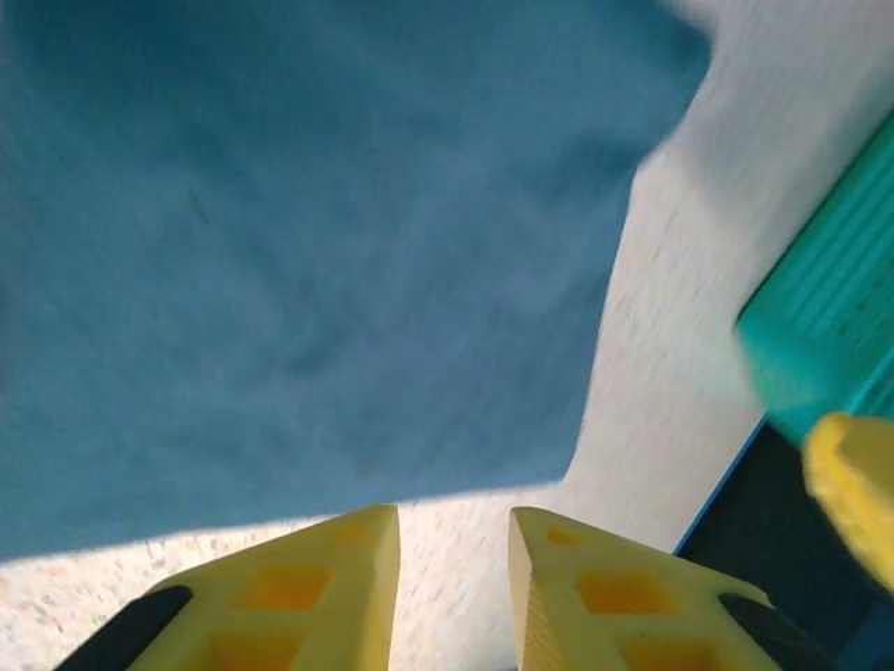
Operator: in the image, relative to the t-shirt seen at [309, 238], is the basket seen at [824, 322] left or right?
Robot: right
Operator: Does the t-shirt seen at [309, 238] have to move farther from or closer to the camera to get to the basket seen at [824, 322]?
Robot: farther
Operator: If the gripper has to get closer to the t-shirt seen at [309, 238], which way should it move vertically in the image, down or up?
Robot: up
